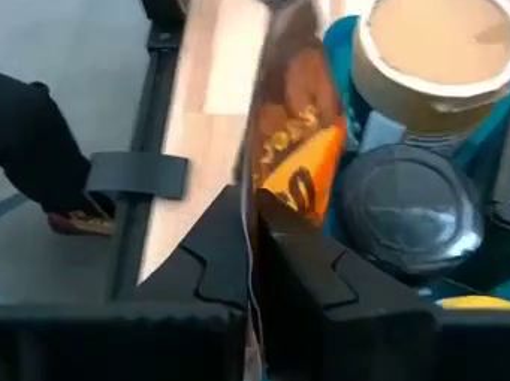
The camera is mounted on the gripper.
How wide is the ribbed black lid at (406, 205), for grasping purposes? In centimetres, please. Number only.
4.0

Find which of the ribbed black lid at (406, 205) and the flat tan lid at (440, 36) lies farther from the camera.
flat tan lid

